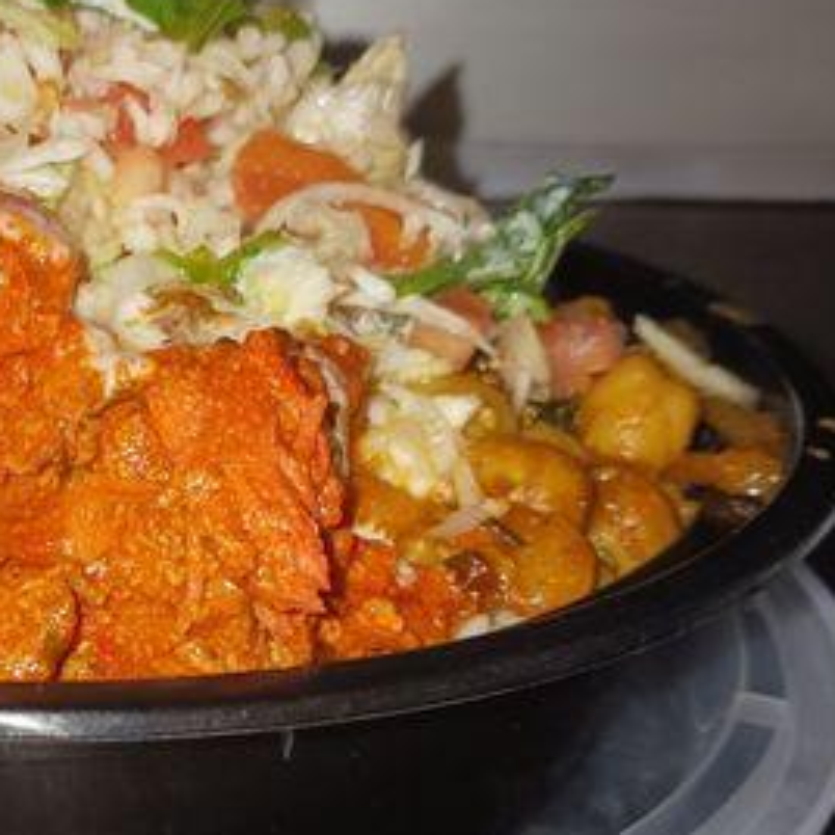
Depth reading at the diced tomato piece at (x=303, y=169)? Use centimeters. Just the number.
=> 28.7
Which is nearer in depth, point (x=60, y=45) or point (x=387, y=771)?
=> point (x=387, y=771)
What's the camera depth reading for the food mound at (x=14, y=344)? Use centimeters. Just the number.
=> 25.6
